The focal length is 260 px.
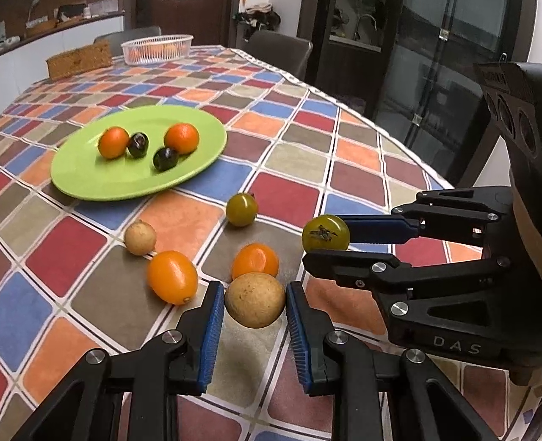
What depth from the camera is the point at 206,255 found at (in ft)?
0.64

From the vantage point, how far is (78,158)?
24.5 cm

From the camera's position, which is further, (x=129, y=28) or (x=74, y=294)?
(x=129, y=28)

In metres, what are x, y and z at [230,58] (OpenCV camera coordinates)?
(-0.130, -0.553, 0.760)

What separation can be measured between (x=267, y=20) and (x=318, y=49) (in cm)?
48.9

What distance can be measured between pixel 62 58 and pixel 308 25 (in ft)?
5.46

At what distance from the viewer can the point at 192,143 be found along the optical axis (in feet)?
0.87

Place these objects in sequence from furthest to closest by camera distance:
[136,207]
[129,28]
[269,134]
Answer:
[129,28] > [269,134] > [136,207]

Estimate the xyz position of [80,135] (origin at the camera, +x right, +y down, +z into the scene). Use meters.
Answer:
(-0.256, -0.116, 0.270)

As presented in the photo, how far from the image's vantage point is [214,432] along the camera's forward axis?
0.11m

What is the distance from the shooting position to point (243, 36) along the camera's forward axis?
73.94 inches

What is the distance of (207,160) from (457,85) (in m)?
1.26

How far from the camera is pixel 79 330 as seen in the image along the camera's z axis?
0.13 metres

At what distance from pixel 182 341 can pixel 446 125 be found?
1.38m

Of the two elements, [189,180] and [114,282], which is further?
[189,180]

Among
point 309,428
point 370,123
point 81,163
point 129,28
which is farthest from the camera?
point 129,28

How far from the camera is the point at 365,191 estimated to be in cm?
28.8

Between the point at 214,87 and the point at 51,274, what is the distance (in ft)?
1.55

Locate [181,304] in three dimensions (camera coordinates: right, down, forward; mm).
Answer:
(-59, 57, 162)

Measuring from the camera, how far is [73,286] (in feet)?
0.49

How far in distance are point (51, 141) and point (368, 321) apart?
47.9 centimetres

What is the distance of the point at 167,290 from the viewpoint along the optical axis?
0.479 feet

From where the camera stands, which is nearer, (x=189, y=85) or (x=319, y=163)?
(x=319, y=163)
